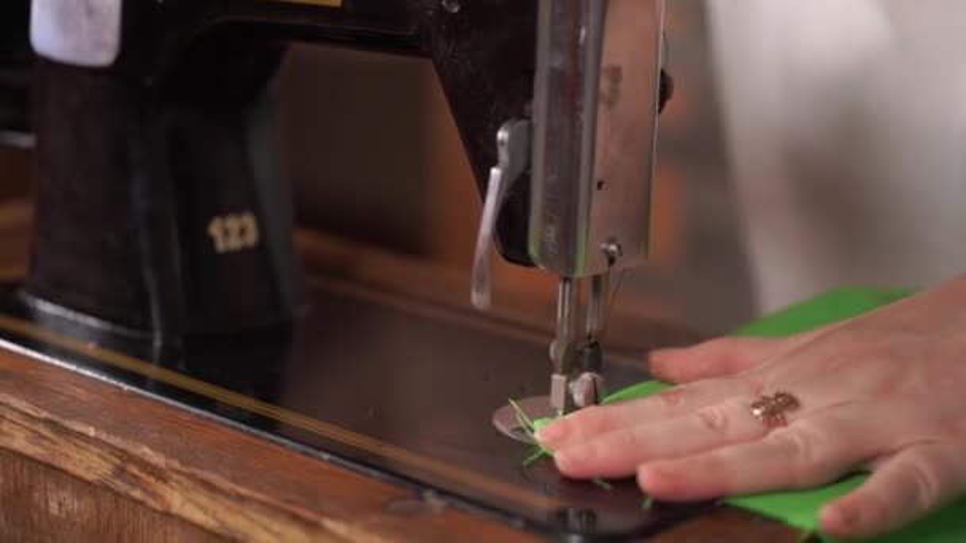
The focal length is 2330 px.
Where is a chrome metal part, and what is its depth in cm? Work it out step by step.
Position in the image: (496, 197)
Endpoints: (474, 305), (518, 119)
Size in the image = √((518 − 474)² + (305 − 119)²) = 191 px
Real size ≈ 5.2 cm
Distance from the camera = focal length × real size ÷ size in the image = 2330 × 5.2 ÷ 191 = 63.4 cm
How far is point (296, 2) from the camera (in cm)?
70.1
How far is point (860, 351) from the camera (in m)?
0.642
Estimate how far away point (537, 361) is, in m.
0.746
